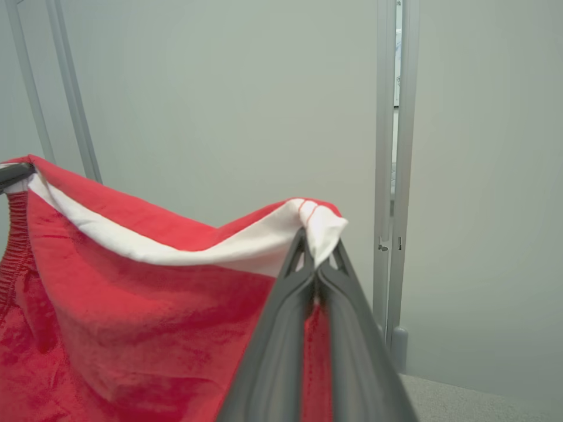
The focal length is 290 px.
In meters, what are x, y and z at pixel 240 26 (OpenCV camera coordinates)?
(-0.096, -0.443, 0.693)

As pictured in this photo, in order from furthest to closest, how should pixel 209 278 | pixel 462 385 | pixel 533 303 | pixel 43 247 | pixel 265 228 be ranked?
pixel 462 385 > pixel 533 303 > pixel 43 247 > pixel 209 278 > pixel 265 228

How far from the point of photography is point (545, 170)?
52.2 cm

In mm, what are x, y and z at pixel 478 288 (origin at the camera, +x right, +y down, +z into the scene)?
(467, 184, 638)

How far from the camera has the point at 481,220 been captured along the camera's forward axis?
600mm

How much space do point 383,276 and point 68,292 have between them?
68.7 centimetres

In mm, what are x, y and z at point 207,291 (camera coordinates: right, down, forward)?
(-42, 46, 170)

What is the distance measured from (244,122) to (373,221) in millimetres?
420

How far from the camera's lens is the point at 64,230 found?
8.63 inches

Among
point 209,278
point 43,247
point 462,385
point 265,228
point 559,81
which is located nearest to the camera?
point 265,228

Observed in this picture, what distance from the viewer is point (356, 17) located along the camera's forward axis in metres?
0.588

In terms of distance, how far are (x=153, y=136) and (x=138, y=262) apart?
811 mm

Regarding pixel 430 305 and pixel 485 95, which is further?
pixel 430 305

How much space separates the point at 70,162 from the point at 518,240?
130.0 cm

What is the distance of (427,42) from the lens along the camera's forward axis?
559 millimetres

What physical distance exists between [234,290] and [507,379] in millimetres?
862

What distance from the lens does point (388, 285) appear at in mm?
742

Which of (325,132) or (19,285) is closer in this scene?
(19,285)

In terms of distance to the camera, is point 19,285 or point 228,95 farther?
point 228,95

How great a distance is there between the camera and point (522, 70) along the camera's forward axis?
0.499 m

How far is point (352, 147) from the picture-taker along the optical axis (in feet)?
2.214

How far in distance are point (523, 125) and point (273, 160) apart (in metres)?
0.557

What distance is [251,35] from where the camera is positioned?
689 mm
